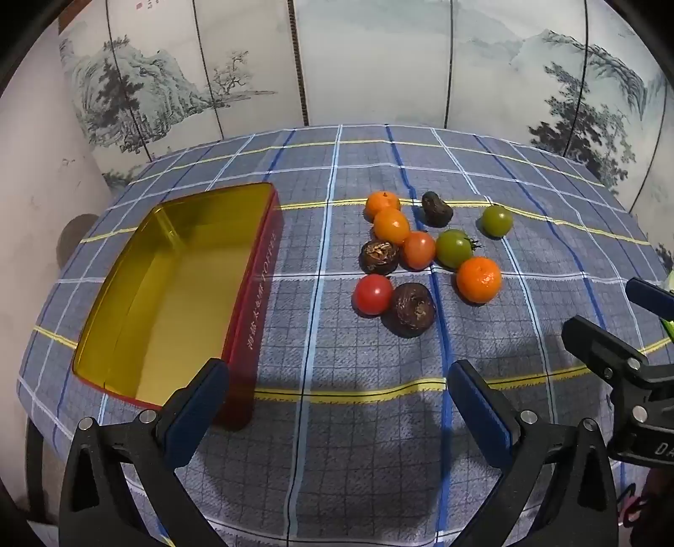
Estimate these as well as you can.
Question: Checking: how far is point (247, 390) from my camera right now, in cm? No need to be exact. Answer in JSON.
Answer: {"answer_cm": 16}

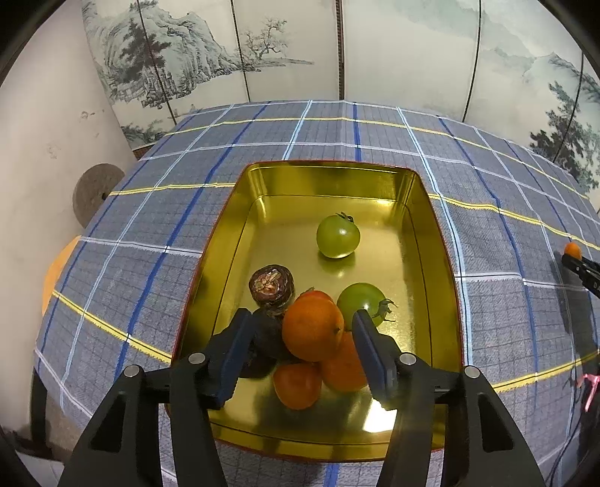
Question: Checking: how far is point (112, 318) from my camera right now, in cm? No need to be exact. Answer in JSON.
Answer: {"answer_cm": 18}

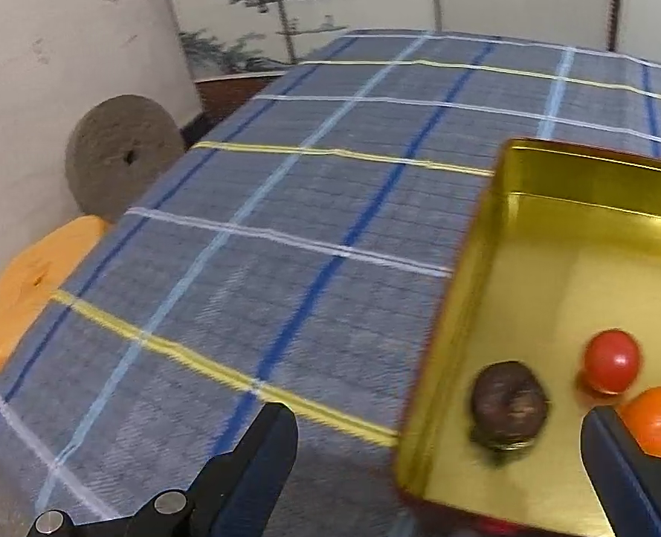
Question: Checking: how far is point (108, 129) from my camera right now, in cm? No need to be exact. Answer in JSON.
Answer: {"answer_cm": 137}

